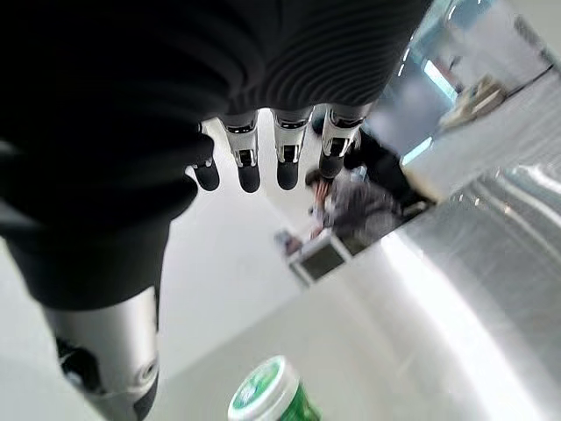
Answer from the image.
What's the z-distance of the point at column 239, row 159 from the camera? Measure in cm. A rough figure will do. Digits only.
17

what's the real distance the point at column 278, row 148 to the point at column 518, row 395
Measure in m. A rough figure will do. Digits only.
0.29

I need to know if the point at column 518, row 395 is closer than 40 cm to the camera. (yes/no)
Yes

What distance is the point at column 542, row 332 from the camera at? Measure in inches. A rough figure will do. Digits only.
10

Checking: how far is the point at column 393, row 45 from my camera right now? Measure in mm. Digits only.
70

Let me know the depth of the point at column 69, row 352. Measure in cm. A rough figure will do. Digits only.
6

